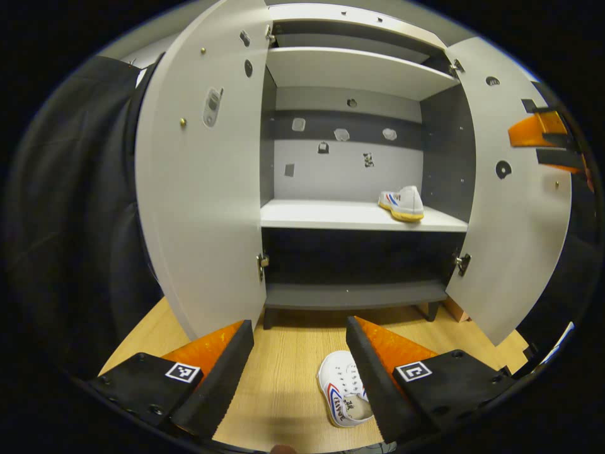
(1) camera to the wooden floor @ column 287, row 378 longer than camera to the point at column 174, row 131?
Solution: yep
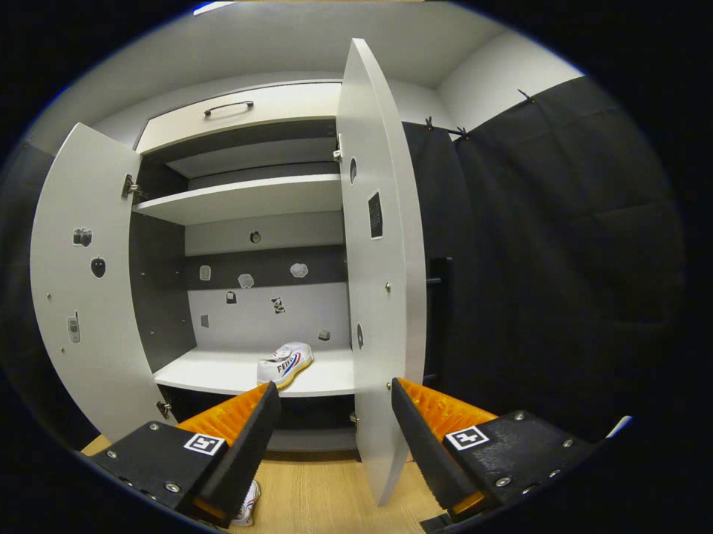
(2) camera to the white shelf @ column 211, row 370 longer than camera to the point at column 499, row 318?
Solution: nope
